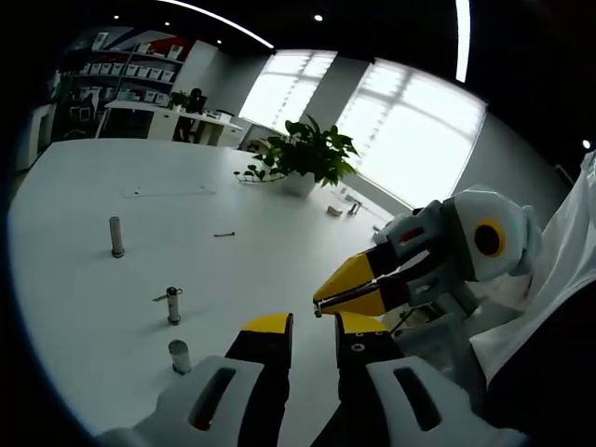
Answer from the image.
the loose spare cotter pin @ (224, 236) vs point (216, 272), which is further away
The loose spare cotter pin @ (224, 236).
How far away from the viewer does point (248, 155) sit?
Approx. 117.5 cm.
What's the distance between the loose spare cotter pin @ (224, 236) and point (248, 155)?
Approx. 93.8 cm.
Point (452, 358) closer than point (227, 185)?
Yep.
how far between point (216, 272) and point (301, 381)
Approx. 22.0 cm.
Who's closer to the camera, point (301, 245) or point (301, 381)?
Point (301, 381).
Please report the distance between the lens and point (176, 291).
Approx. 17.2 cm.
